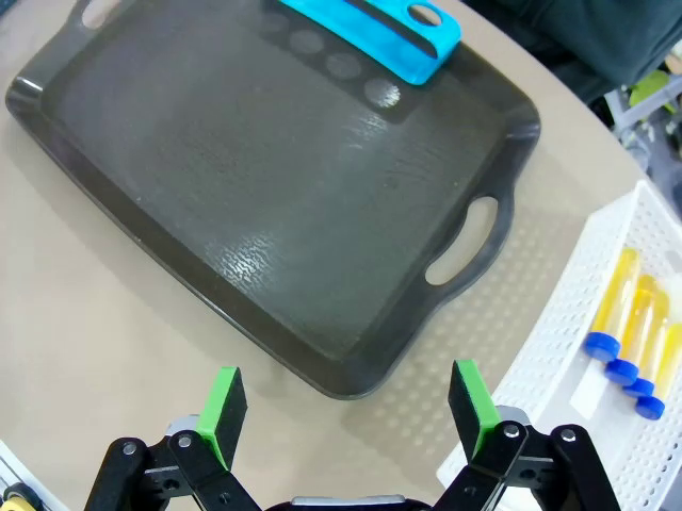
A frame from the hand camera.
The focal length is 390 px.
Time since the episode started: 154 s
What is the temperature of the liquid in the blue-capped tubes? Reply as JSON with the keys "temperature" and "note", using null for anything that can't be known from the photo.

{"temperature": null, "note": "The photo can't show the temperature of the liquid."}

what is distance between the spot at (529, 99) and the white lattice basket at (565, 352)

roughly 207 mm

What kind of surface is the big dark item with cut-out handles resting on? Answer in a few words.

A beige tabletop

Could you estimate how far the white lattice basket at (565, 352) is from the camera?

roughly 217 mm

How far does the camera sit from the spot at (173, 299)?

roughly 246 mm

For the amber tubes at (633, 320) and the spot at (497, 473), whose distance to the camera is larger?

the amber tubes at (633, 320)

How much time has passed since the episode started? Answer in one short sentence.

154 seconds have passed since the episode started.

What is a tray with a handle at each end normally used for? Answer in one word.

Carrying

